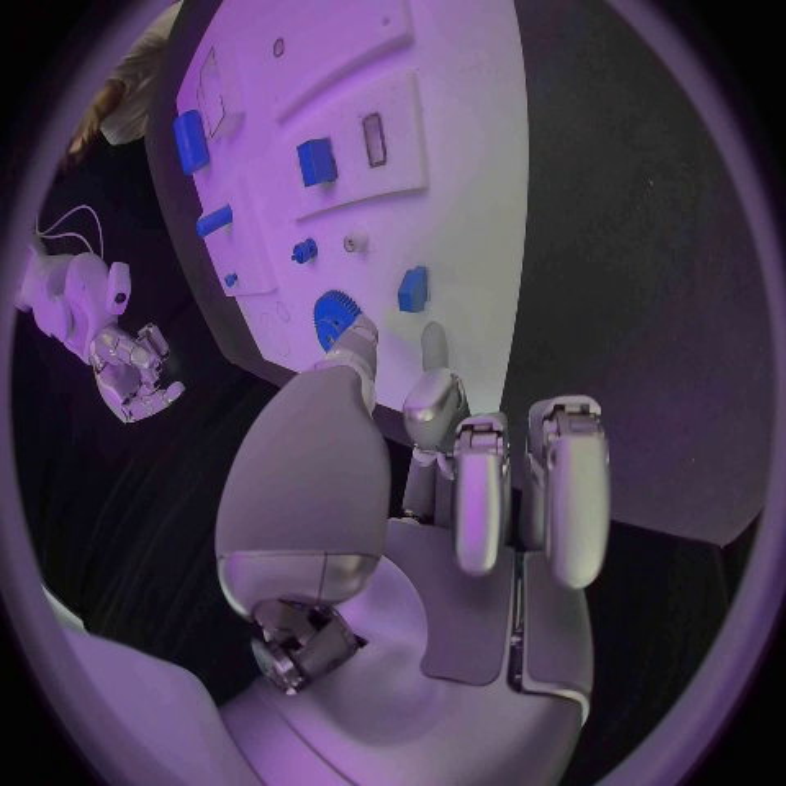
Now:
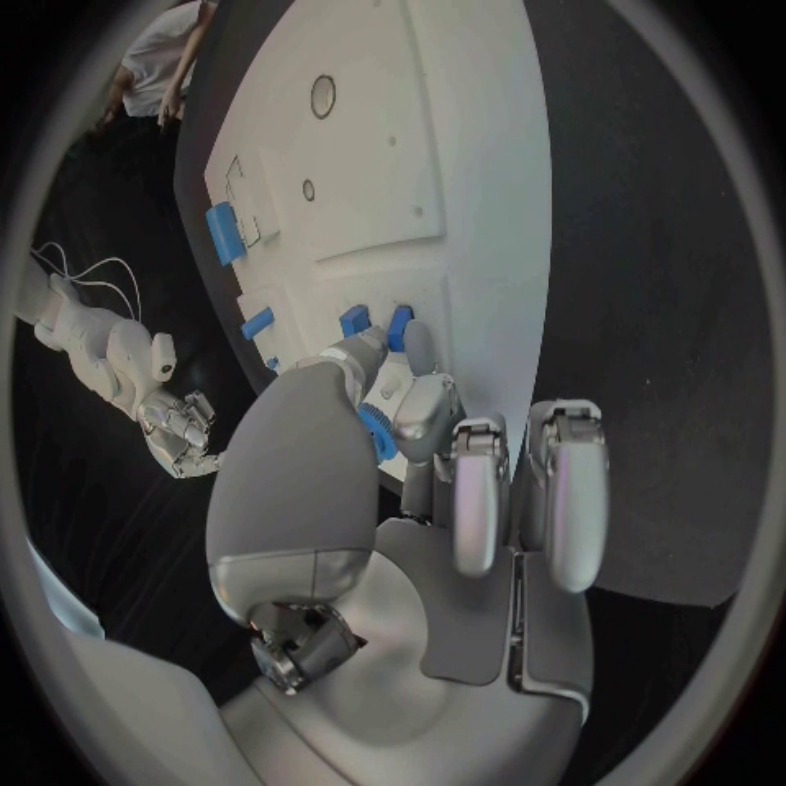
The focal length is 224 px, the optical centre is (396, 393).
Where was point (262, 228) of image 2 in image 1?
[228, 106]
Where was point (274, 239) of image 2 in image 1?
[238, 127]
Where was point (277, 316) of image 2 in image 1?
[237, 215]
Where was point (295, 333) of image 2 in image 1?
[254, 229]
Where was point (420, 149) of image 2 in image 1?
out of view
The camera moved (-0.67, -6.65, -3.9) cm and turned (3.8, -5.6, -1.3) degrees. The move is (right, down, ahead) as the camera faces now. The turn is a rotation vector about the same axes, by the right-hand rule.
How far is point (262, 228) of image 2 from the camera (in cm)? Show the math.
In image 1: (228, 106)
Lens distortion: too large to triangulate
Depth ≈ 15.1 cm
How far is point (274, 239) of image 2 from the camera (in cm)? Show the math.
In image 1: (238, 127)
Lens distortion: too large to triangulate
Depth ≈ 17.5 cm
